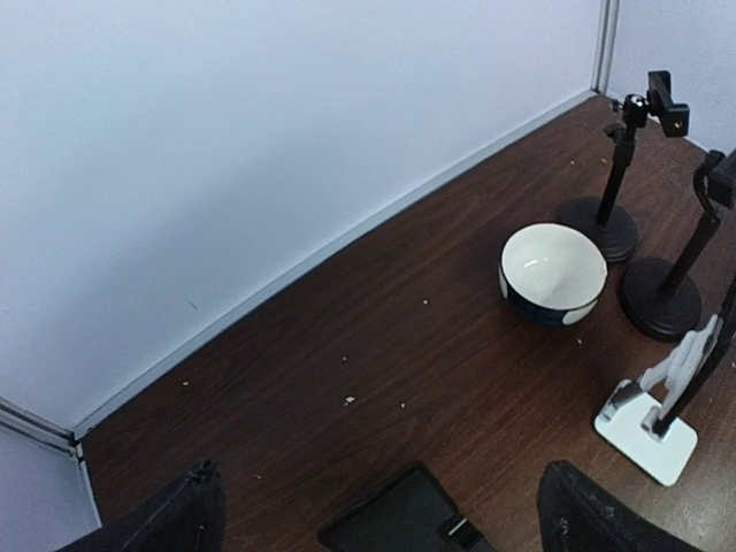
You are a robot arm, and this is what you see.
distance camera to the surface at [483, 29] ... 44.3 centimetres
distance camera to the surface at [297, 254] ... 51.1 centimetres
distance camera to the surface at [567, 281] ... 39.0 centimetres
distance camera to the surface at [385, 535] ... 18.5 centimetres
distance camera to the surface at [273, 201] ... 43.9 centimetres
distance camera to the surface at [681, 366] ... 20.2 centimetres
